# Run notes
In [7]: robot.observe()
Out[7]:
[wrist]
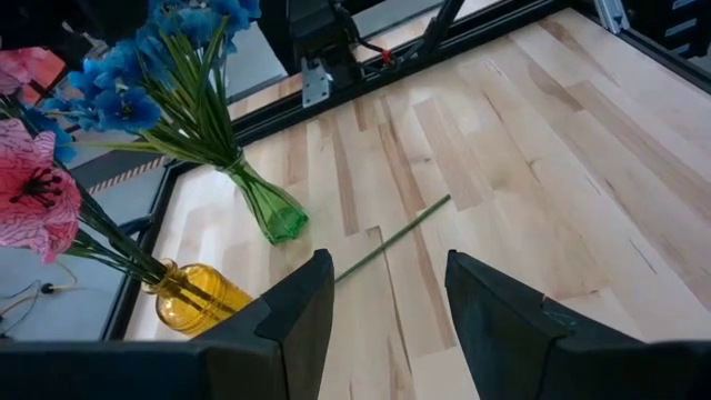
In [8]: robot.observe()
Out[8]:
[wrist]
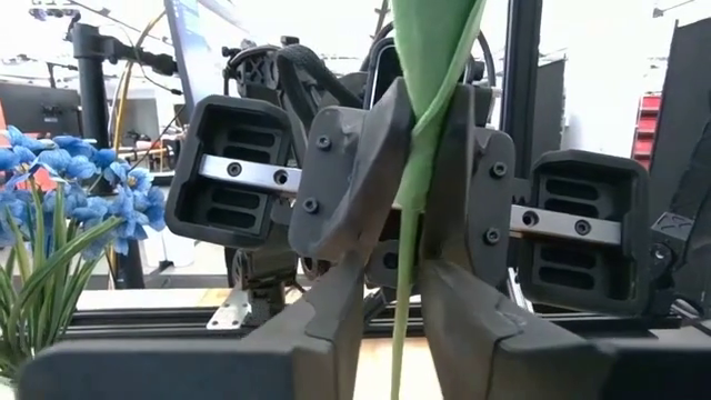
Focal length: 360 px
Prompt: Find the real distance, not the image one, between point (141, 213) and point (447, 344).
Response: A string stretched from point (141, 213) to point (447, 344) would measure 253 mm.

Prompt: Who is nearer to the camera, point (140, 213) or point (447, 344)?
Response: Checking point (140, 213) against point (447, 344), the one with less depth is point (447, 344).

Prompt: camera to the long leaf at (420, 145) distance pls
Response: Measured from the camera, the long leaf at (420, 145) is 83 mm away.

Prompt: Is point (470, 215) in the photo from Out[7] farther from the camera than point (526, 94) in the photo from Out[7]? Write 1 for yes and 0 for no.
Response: 0

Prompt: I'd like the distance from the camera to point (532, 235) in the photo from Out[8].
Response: From the look of it, point (532, 235) in the photo from Out[8] is 147 mm from the camera.

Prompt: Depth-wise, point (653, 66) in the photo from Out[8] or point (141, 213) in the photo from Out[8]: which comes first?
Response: Between point (653, 66) in the photo from Out[8] and point (141, 213) in the photo from Out[8], the one that comes first in depth is point (141, 213) in the photo from Out[8].

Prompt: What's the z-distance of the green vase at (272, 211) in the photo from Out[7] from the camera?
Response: Along the camera's viewing axis, the green vase at (272, 211) in the photo from Out[7] is 437 mm out.

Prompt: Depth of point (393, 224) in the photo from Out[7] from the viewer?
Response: From the lens, point (393, 224) in the photo from Out[7] is about 412 mm away.

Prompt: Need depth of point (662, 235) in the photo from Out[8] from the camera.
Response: Point (662, 235) in the photo from Out[8] has a depth from the camera of 545 mm.

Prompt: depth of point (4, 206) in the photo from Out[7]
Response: From the lens, point (4, 206) in the photo from Out[7] is about 198 mm away.

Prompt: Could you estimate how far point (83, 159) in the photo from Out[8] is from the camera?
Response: Point (83, 159) in the photo from Out[8] has a depth from the camera of 235 mm.

